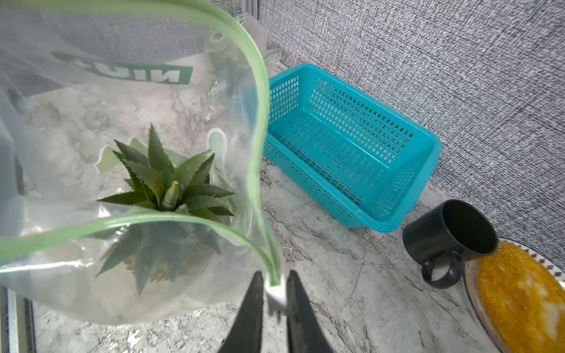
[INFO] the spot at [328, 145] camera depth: 19.7 inches
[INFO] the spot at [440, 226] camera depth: 11.9 inches
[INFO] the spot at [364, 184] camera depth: 17.5 inches
